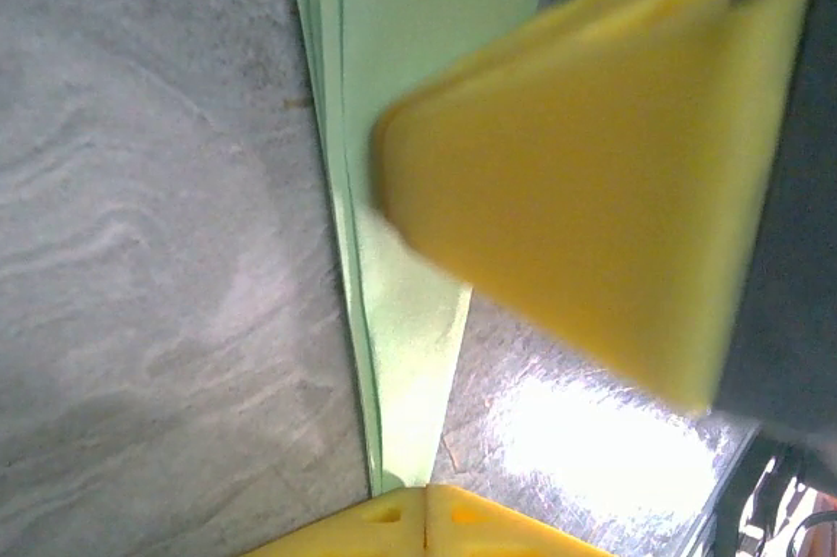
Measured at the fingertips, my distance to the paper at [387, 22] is 73 mm.
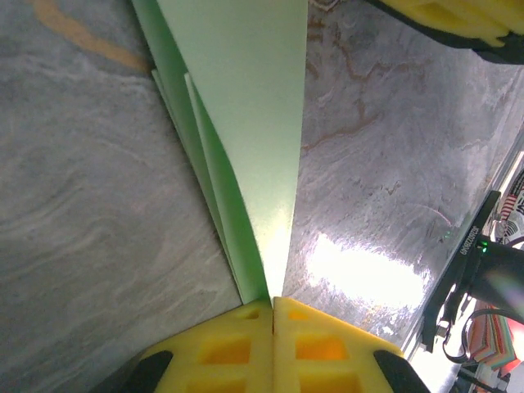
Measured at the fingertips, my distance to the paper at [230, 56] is 70 mm.
